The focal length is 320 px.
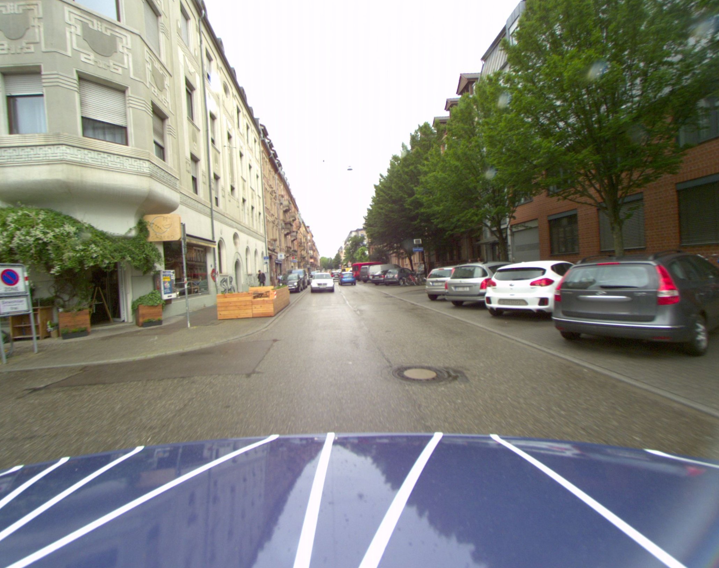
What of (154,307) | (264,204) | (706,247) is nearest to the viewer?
(154,307)

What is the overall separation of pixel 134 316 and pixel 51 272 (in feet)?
8.46

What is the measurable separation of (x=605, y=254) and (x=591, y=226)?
62.6 inches

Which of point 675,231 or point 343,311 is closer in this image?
point 343,311

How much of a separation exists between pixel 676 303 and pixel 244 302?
402 inches

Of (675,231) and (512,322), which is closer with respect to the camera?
(512,322)

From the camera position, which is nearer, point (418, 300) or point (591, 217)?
point (418, 300)

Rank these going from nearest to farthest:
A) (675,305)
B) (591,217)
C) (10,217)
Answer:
(675,305) < (10,217) < (591,217)

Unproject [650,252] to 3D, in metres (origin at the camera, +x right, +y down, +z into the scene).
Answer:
(12.36, -1.38, 14.89)

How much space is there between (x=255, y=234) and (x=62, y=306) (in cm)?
1886

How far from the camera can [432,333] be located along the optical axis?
8.35 meters

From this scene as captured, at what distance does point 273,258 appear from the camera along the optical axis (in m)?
34.4

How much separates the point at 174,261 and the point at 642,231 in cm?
2454

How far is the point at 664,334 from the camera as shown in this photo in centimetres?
483

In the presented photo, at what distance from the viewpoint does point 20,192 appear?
743 centimetres

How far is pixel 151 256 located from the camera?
9.66 metres

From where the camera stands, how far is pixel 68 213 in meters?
8.10

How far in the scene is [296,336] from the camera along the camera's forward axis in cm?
810

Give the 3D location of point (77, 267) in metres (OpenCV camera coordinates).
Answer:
(-7.53, -0.43, 7.80)

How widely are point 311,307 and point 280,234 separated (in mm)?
29236

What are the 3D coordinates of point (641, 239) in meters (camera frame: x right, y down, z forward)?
(12.36, -2.01, 15.30)

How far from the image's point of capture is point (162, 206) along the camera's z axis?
33.0ft

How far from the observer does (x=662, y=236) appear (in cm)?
1436
